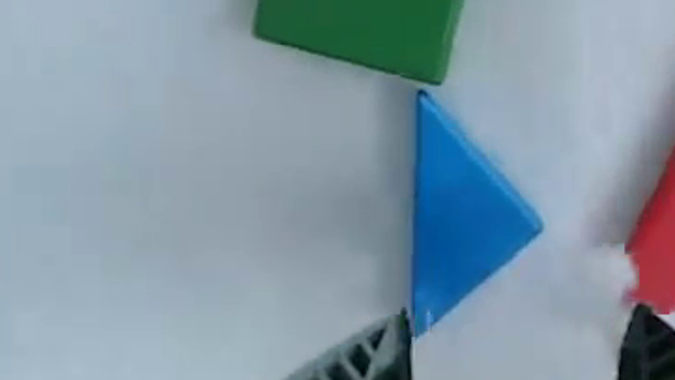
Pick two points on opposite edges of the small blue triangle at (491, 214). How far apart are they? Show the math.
Physical span ≈ 2.4 cm
Opposite edges: (414, 213), (538, 216)
Span in pixels = √((538 − 414)² + (216 − 213)²) = 124 px
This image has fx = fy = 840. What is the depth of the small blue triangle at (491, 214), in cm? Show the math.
Distance from the camera = focal length × physical span ÷ span in pixels = 840 × 2.4 ÷ 124 = 16.3 cm
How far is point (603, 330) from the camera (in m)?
0.169
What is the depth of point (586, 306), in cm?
16.9
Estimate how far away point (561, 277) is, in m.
0.168
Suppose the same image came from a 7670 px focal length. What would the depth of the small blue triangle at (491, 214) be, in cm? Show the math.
Distance from the camera = focal length × physical span ÷ span in pixels = 7670 × 2.4 ÷ 124 = 148.5 cm
